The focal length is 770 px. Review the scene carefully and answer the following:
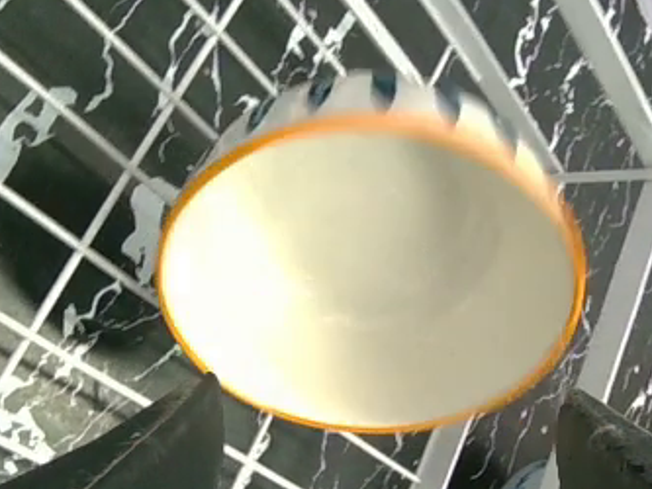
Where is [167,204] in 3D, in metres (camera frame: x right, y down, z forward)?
(-0.056, -0.014, 0.280)

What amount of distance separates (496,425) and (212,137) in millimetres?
232

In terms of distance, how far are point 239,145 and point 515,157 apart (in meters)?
0.065

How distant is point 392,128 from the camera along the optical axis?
0.562 ft

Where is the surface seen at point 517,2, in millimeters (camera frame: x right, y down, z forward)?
(106, -133, 425)

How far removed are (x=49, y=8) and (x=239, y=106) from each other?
0.247 ft

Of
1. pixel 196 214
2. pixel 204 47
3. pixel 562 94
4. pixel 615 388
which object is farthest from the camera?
pixel 615 388

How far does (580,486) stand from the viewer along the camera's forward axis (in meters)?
0.120

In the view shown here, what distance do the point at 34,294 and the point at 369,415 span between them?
0.112 m

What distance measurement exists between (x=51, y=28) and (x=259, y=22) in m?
0.083

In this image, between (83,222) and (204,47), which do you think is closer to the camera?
(83,222)

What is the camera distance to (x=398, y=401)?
23.7cm

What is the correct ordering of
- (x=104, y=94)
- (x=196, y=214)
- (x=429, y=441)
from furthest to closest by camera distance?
1. (x=429, y=441)
2. (x=104, y=94)
3. (x=196, y=214)

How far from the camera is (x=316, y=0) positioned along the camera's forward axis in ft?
1.067

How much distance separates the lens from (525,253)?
0.210 metres

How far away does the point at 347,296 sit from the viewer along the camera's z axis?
23.5 cm

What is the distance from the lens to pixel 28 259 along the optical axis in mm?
248

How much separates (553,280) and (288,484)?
163mm

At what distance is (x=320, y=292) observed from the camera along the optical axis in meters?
0.233

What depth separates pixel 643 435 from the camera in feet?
0.354

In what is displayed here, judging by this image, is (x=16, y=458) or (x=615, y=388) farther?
(x=615, y=388)

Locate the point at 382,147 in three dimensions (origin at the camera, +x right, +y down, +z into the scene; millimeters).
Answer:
(16, -26, 207)
